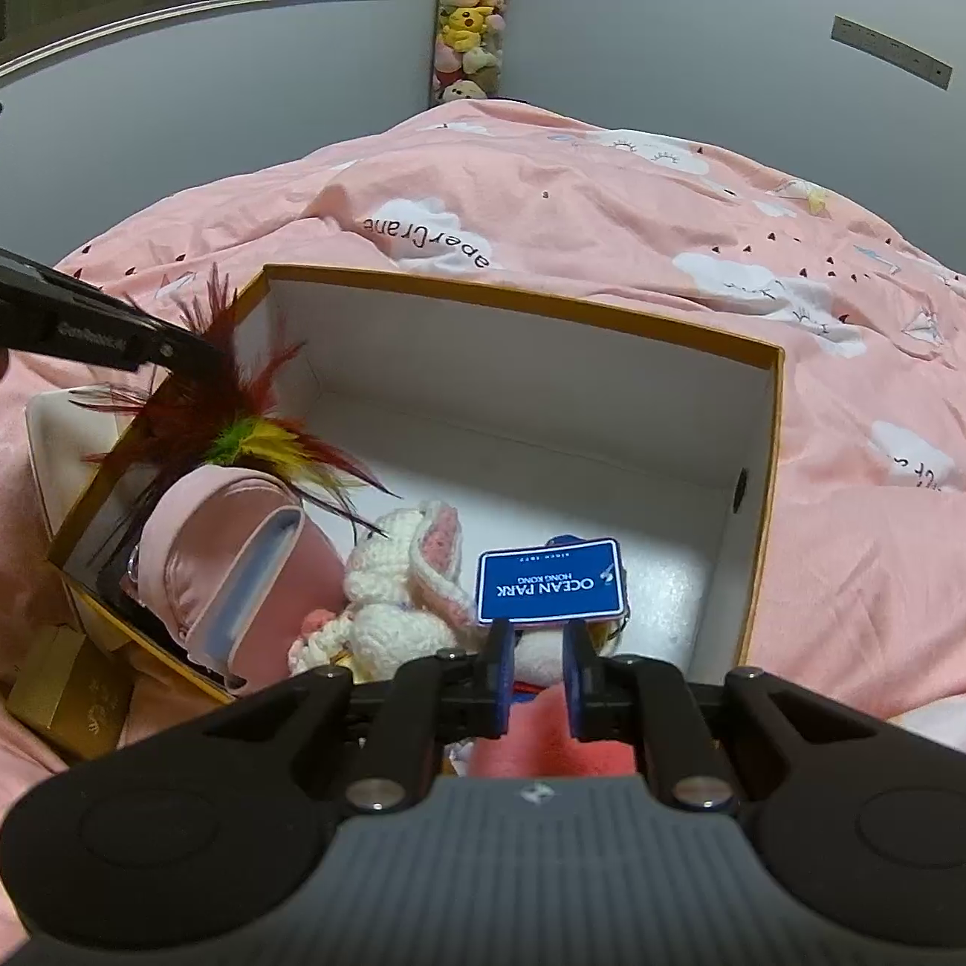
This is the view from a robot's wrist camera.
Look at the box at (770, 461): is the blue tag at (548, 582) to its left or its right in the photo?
left
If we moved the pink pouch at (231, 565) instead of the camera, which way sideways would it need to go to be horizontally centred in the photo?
right
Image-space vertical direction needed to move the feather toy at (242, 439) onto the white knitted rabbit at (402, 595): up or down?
down
